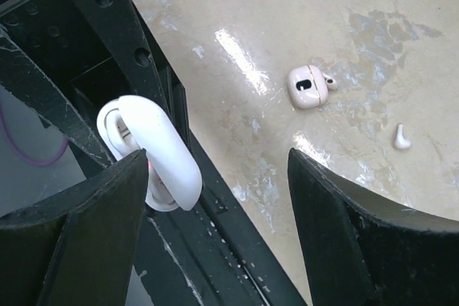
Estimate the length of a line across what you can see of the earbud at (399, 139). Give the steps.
Actual size ≈ 2.3 cm
Opposite edges: (396, 131), (404, 149)
Size in the image = √((404 - 396)² + (149 - 131)²) = 20 px
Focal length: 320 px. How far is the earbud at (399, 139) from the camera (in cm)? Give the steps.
Distance from the camera = focal length · actual size / size in the image = 320 · 2.3 / 20 = 36.8 cm
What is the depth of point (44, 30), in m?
0.15
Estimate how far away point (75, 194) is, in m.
0.09
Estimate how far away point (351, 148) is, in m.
0.39
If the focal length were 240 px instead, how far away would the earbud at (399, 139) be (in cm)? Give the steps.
Distance from the camera = focal length · actual size / size in the image = 240 · 2.3 / 20 = 27.6 cm
